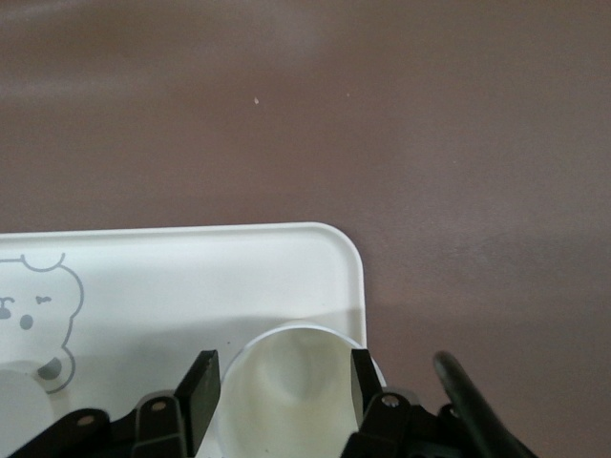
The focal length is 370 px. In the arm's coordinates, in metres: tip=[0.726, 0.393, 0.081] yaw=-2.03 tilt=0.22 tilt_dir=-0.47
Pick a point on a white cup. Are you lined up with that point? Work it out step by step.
White cup: pixel (284, 405)
Where the gripper would land: (289, 336)
Error right in the picture ≈ -0.003 m
Error up in the picture ≈ -0.041 m
Picture right, in the arm's axes = (cos(yaw), sin(yaw)) = (cos(-2.03), sin(-2.03)) = (-0.443, -0.896)
Picture up, in the arm's axes = (-sin(yaw), cos(yaw)) = (0.896, -0.443)
Move = error right × picture right + error up × picture up = -0.003 × (-0.443, -0.896) + (-0.041) × (0.896, -0.443) = (-0.035, 0.021) m
New position = tip + move = (0.726, 0.393) + (-0.035, 0.021) = (0.691, 0.414) m
Distance to move = √((-0.035)² + 0.021²) = 0.041 m
Lined up (within 0.02 m)? 0.041 ≥ 0.02, so no
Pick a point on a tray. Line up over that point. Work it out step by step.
Tray: pixel (113, 310)
Where the gripper would land: (289, 336)
Error right in the picture ≈ -0.117 m
Error up in the picture ≈ 0.017 m
Picture right, in the arm's axes = (cos(yaw), sin(yaw)) = (cos(-2.03), sin(-2.03)) = (-0.443, -0.896)
Picture up, in the arm's axes = (-sin(yaw), cos(yaw)) = (0.896, -0.443)
Move = error right × picture right + error up × picture up = -0.117 × (-0.443, -0.896) + 0.017 × (0.896, -0.443) = (0.067, 0.097) m
New position = tip + move = (0.726, 0.393) + (0.067, 0.097) = (0.793, 0.490) m
Distance to move = √(0.067² + 0.097²) = 0.118 m
Already lined up (within 0.02 m)? 0.118 ≥ 0.02, so no
